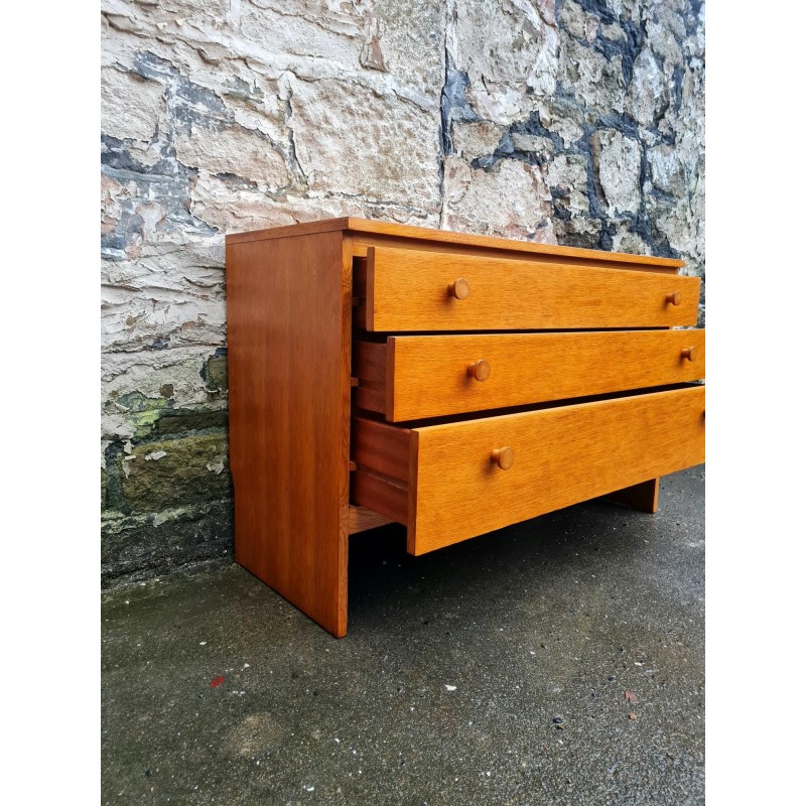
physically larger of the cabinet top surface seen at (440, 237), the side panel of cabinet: the cabinet top surface
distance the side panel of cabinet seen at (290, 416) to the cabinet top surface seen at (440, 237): 0.46m
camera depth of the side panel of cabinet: 1.91m
